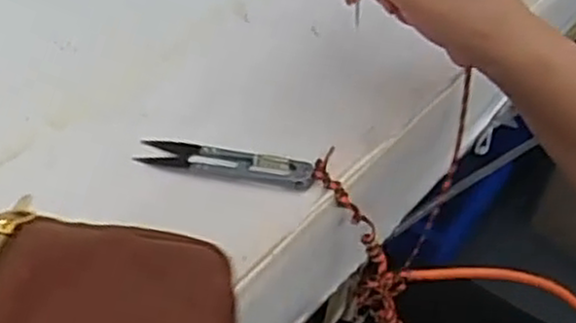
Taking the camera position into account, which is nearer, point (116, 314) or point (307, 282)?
point (116, 314)

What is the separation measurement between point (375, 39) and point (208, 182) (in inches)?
6.25

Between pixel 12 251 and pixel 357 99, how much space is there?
0.263m

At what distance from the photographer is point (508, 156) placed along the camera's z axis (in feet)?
2.461

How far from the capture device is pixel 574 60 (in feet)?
1.315

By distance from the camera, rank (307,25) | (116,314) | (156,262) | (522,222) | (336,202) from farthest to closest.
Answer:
(522,222) > (307,25) > (336,202) > (156,262) > (116,314)

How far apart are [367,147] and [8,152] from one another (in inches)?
8.37

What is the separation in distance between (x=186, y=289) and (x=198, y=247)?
2.5 centimetres

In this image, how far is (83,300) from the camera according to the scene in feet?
0.835

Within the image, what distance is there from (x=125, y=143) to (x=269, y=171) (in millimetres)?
90

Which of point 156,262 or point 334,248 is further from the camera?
point 334,248

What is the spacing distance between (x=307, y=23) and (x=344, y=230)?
0.507 feet

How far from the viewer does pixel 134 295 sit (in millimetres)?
264

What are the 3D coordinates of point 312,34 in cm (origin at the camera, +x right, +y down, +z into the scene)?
(1.7, -8.8, 51.9)

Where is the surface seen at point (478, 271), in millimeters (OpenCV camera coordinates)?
(166, 96, 654)

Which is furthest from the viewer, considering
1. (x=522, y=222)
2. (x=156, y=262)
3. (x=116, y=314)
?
(x=522, y=222)

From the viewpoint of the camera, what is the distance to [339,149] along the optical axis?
45.1 centimetres

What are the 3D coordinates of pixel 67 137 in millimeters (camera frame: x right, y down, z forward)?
(-132, -14, 461)

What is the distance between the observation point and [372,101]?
47.4cm

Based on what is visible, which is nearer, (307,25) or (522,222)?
(307,25)

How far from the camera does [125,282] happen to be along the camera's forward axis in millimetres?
267

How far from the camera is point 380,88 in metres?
0.479

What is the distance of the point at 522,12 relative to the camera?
0.391m
